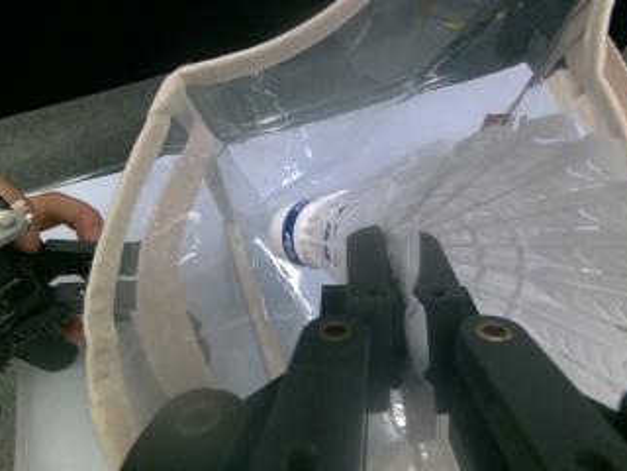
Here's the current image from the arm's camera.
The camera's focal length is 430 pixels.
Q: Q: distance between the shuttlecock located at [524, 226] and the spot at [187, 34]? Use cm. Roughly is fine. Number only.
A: 130
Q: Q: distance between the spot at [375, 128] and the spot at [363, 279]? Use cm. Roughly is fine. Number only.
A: 33
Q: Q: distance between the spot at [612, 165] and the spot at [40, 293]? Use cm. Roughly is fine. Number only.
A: 24
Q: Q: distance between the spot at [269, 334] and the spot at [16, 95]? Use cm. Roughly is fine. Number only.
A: 132
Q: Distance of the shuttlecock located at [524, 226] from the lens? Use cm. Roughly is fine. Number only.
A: 15
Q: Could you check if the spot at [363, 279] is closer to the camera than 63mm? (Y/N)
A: N.
